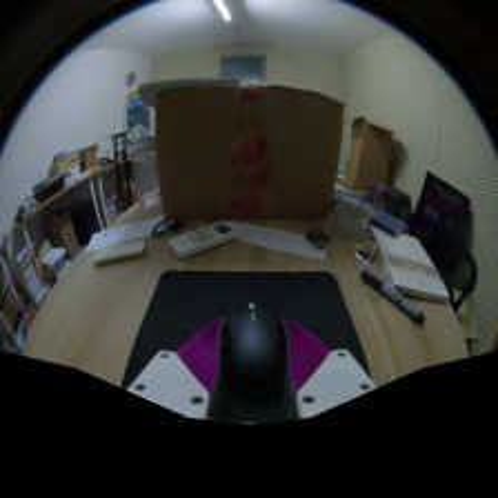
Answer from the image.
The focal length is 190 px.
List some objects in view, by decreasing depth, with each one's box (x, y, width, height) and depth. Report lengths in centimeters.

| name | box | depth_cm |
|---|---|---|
| cardboard box | [345, 118, 51, 73] | 142.8 |
| clear plastic container | [131, 136, 29, 73] | 41.6 |
| white paper sheet | [87, 216, 78, 35] | 40.0 |
| white paper sheet | [233, 222, 94, 38] | 39.2 |
| clear plastic container | [331, 202, 40, 36] | 38.4 |
| cardboard box | [156, 84, 189, 136] | 35.3 |
| white remote control | [169, 220, 71, 38] | 32.4 |
| white remote control | [93, 240, 52, 27] | 31.8 |
| black marker pen | [360, 271, 65, 54] | 26.5 |
| black mouse pad | [122, 271, 247, 118] | 22.8 |

